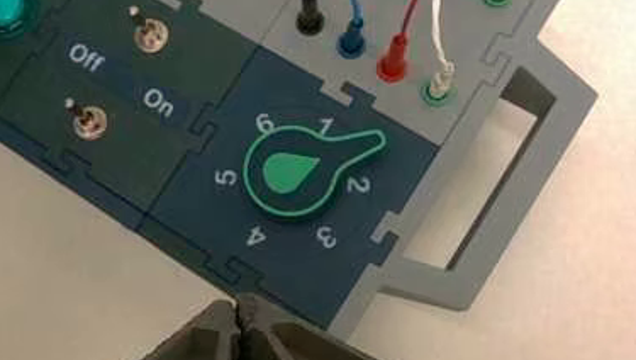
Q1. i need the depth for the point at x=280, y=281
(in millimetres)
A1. I'd say 335 millimetres.

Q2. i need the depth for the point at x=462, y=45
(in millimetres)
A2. I'd say 362 millimetres.

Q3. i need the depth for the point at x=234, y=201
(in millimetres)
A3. I'd say 343 millimetres.

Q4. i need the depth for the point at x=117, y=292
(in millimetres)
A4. I'd say 418 millimetres.

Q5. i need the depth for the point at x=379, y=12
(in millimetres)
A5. I'd say 365 millimetres.

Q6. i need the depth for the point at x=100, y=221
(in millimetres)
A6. I'd say 427 millimetres.

